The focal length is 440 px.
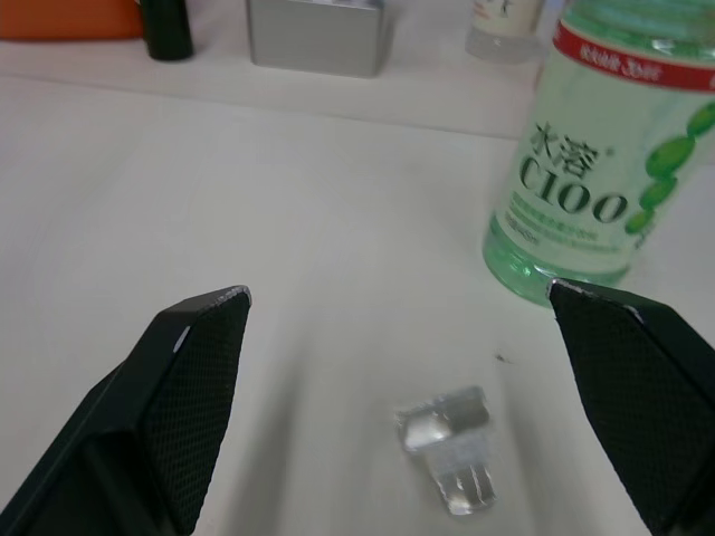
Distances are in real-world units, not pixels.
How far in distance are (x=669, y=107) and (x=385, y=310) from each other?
0.380ft

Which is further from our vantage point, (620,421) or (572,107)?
(572,107)

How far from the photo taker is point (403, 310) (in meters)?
0.179

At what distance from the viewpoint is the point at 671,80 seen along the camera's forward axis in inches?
4.94

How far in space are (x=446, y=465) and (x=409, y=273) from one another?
0.085 metres

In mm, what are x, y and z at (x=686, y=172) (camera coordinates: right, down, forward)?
(112, -31, 148)

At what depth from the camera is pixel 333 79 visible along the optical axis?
13.68 inches

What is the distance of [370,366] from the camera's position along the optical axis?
0.158m

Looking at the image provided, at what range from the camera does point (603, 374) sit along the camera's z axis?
3.18 inches

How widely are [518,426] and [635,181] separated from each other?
0.297 feet

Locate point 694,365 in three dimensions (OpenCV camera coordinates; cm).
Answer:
(4.9, 1.5, 6.3)

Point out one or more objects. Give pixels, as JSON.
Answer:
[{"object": "small clear stopper", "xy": [453, 446]}]

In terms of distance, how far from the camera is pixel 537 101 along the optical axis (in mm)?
154

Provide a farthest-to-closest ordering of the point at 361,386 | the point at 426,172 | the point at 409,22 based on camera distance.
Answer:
1. the point at 409,22
2. the point at 426,172
3. the point at 361,386

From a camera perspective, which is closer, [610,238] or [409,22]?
[610,238]

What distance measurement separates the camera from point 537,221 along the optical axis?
166 millimetres

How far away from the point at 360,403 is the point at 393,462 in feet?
0.072

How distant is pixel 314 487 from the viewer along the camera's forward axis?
0.127 m
